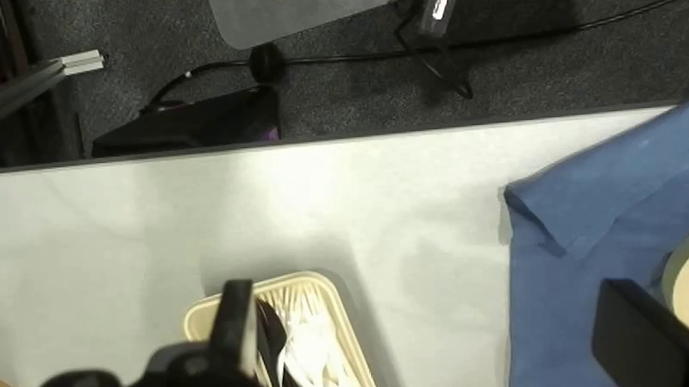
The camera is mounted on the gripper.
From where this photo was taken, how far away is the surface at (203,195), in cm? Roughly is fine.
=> 60 centimetres
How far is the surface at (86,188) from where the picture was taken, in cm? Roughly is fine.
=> 61 centimetres
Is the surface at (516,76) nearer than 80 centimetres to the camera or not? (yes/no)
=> no
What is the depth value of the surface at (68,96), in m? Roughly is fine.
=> 1.46 metres
